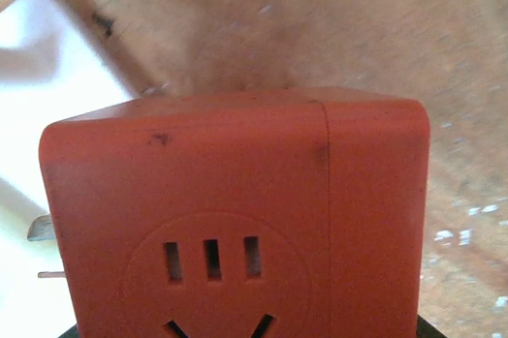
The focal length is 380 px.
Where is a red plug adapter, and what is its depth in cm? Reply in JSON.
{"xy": [239, 229], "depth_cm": 6.2}
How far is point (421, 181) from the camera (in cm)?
6.1
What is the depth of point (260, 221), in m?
0.06
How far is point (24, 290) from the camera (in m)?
0.12
